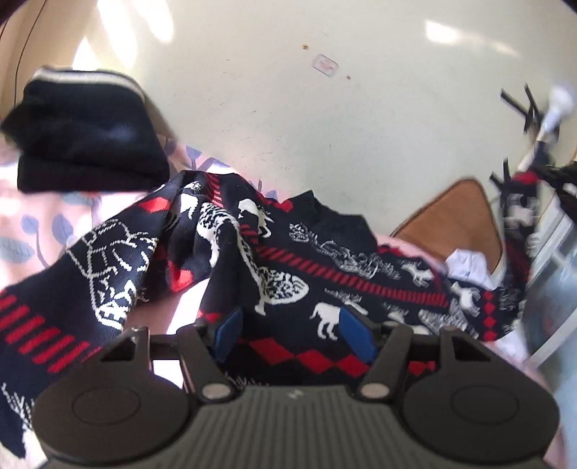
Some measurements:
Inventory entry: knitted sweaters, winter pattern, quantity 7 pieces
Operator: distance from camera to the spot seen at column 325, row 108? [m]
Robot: 0.371
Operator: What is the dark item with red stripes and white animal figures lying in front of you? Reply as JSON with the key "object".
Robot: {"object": "sweater"}
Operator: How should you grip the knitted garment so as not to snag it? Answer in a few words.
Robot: Gently, by a thick fold
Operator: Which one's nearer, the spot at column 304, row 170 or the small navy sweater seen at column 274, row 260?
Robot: small navy sweater seen at column 274, row 260
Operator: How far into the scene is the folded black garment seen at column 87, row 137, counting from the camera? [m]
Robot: 0.189
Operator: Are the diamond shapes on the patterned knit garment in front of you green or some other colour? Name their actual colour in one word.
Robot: Red
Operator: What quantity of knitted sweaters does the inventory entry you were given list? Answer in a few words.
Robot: 7 pieces
